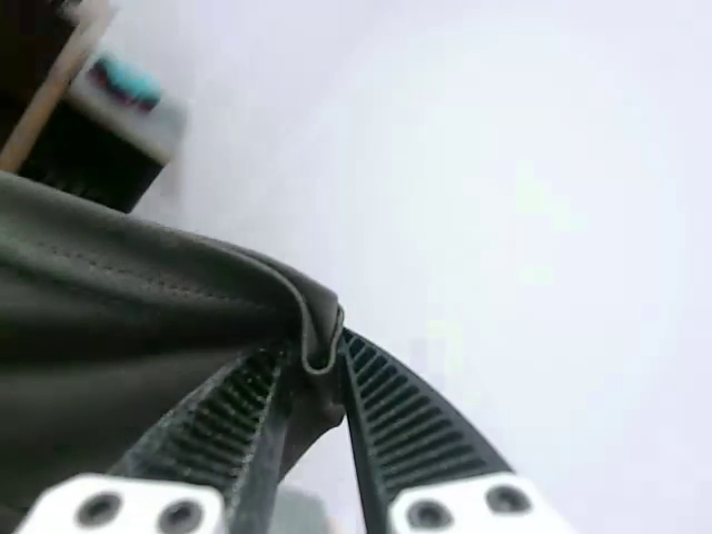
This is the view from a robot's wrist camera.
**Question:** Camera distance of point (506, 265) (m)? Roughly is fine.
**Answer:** 0.64 m

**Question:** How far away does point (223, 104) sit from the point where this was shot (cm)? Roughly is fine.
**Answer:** 120 cm

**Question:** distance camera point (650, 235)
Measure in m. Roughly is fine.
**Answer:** 0.55 m

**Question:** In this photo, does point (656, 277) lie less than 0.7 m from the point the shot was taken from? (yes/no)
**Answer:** yes

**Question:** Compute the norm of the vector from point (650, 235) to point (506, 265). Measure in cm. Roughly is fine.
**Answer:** 16 cm

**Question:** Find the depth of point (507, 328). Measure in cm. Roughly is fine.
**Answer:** 61 cm

